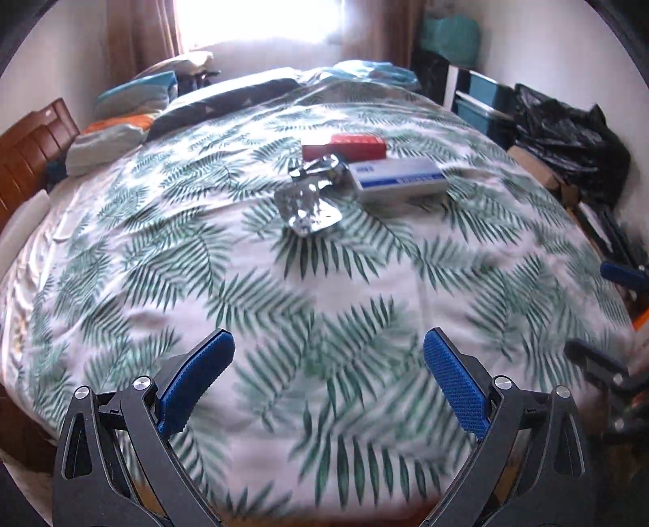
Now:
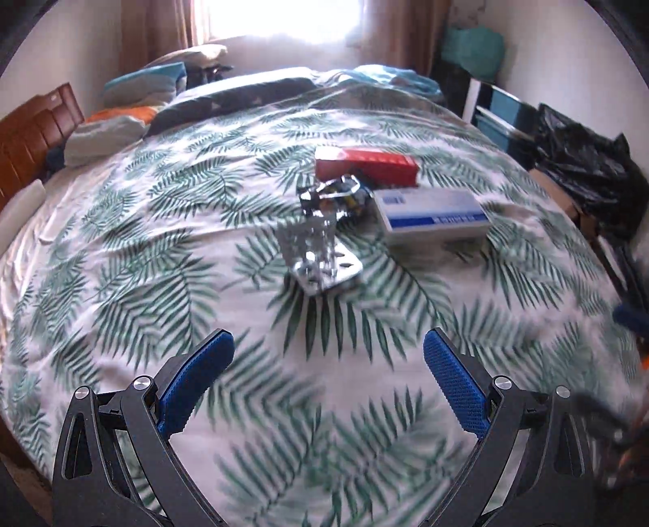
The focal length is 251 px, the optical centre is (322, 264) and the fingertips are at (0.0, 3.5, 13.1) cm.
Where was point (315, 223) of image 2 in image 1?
[303, 187]
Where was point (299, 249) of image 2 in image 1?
[293, 209]
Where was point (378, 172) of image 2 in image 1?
[353, 151]
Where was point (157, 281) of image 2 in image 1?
[179, 245]
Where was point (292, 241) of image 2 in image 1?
[286, 201]
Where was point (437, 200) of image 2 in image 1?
[400, 167]
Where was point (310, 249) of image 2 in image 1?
[301, 208]
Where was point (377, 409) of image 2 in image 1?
[357, 311]
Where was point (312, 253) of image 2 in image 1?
[303, 211]
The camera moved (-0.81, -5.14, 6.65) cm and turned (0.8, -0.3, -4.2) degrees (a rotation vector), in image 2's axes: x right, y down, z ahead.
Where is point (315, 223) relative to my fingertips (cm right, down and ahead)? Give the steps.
Match in image 1: (303, 187)
Lens distortion: too large to triangulate
Depth by eye ≈ 21.8 cm
Right of the camera = (x - centre x) · depth / focal length = (315 - 322) · 21.8 / 251 = -0.6 cm
Down from the camera = (y - centre y) · depth / focal length = (223 - 264) · 21.8 / 251 = -3.6 cm
Offset = (right, down, depth) - fingertips = (-0.6, -3.6, 21.8) - (0.0, 3.5, 13.1) = (-0.6, -7.1, 8.7) cm
Between the fingers? no
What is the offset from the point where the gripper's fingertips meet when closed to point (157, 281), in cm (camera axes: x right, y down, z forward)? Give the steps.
Match in image 1: (179, 245)
Lens distortion: too large to triangulate
Depth by eye ≈ 22.1 cm
Right of the camera ≈ -17.3 cm
Down from the camera ≈ 1.8 cm
Offset = (right, down, depth) - fingertips = (-17.3, 1.8, 22.1) - (0.0, 3.5, 13.1) = (-17.3, -1.7, 9.0) cm
Between the fingers? no
